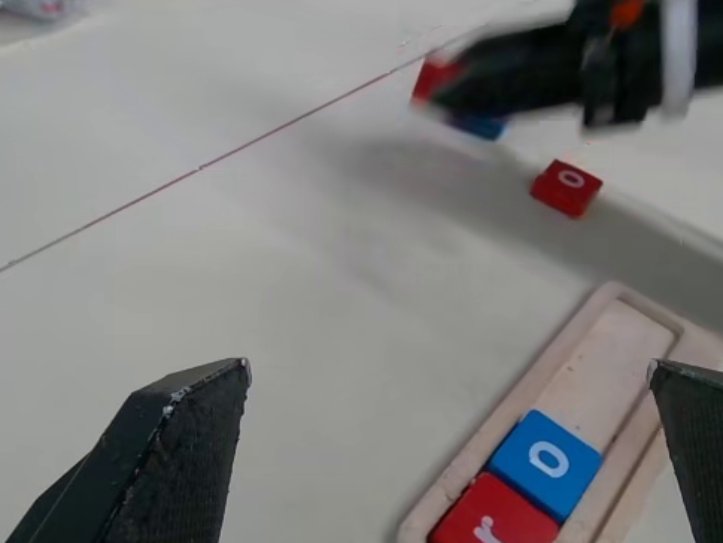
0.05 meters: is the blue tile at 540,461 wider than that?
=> no
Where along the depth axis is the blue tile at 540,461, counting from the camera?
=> 0.200 meters from the camera.
